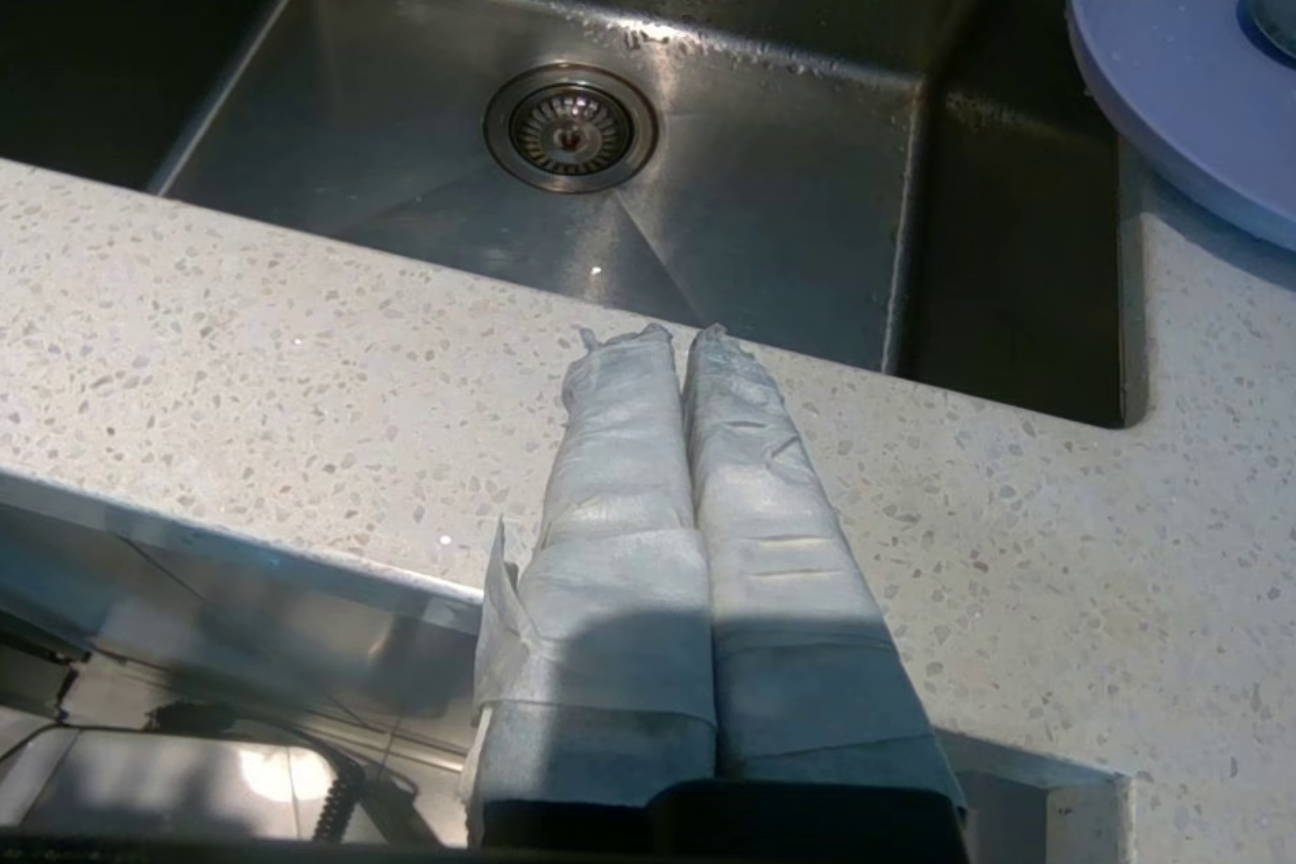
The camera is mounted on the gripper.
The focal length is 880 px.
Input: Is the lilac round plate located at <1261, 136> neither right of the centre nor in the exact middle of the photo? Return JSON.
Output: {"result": "no"}
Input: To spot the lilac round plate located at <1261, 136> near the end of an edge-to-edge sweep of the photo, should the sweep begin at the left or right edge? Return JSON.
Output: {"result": "left"}
